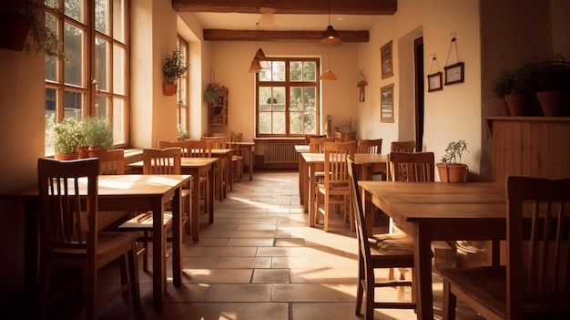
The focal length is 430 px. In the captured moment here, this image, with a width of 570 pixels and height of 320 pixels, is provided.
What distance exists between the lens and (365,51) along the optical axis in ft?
31.7

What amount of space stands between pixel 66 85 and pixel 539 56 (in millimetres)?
4189

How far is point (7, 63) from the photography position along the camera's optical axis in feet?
8.44

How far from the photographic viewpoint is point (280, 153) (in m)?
10.5

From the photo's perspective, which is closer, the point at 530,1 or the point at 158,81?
the point at 530,1

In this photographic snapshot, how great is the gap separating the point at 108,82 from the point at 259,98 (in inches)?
236

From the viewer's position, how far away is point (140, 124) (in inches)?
220

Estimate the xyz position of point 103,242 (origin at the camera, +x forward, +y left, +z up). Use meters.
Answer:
(2.39, 1.02, -0.46)

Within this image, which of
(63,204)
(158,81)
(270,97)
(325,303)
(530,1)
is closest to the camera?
(63,204)

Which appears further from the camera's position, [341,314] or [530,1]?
[530,1]

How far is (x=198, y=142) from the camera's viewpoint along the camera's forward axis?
5180 mm

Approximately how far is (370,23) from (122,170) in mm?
6999

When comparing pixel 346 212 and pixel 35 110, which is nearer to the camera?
pixel 35 110

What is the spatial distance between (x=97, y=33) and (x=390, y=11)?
15.5ft

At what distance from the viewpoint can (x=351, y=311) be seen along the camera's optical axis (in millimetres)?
2547

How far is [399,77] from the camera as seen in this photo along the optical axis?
23.1ft

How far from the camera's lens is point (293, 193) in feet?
23.0

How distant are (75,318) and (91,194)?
0.86 metres

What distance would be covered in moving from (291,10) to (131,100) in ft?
10.2

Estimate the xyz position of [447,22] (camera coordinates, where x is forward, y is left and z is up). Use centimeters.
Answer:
(463, -177, 150)

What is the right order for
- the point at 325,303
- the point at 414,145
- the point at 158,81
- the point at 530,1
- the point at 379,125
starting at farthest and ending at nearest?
1. the point at 379,125
2. the point at 158,81
3. the point at 414,145
4. the point at 530,1
5. the point at 325,303

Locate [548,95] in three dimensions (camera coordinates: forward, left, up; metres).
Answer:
(2.92, -1.80, 0.44)

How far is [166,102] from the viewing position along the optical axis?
6.32 m
